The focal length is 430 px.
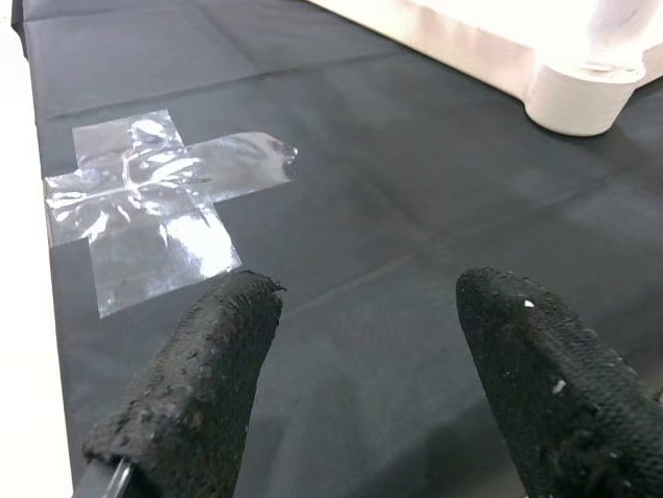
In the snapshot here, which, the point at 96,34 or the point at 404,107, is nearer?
the point at 404,107

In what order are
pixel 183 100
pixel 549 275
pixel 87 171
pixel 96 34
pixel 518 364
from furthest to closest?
1. pixel 96 34
2. pixel 183 100
3. pixel 87 171
4. pixel 549 275
5. pixel 518 364

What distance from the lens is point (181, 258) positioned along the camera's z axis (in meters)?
0.191

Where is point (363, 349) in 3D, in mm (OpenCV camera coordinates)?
(12, 38, 161)

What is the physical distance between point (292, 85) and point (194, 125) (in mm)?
82

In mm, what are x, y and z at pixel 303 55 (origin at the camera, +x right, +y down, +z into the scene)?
(-23, -158, 343)

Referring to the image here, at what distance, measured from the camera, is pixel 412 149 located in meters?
0.253

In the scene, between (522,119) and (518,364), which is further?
(522,119)

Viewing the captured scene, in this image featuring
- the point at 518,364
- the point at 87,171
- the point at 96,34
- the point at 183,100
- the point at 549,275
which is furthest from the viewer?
the point at 96,34

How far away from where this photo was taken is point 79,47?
34.1 centimetres

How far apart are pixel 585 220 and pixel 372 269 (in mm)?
116

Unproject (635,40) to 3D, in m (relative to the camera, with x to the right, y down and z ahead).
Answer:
(0.174, -0.120, 0.239)

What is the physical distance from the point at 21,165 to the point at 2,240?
0.205ft

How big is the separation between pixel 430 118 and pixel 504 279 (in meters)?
0.216

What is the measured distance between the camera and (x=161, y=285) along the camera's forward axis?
180 millimetres

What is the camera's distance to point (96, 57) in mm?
327

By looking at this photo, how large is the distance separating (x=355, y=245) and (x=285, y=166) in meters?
0.071

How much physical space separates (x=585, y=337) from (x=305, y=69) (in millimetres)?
306

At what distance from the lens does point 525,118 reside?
283 mm

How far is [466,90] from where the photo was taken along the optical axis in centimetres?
30.8

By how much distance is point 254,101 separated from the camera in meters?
0.288

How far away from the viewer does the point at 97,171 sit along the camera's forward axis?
0.761ft

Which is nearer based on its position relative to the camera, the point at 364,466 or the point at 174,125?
the point at 364,466
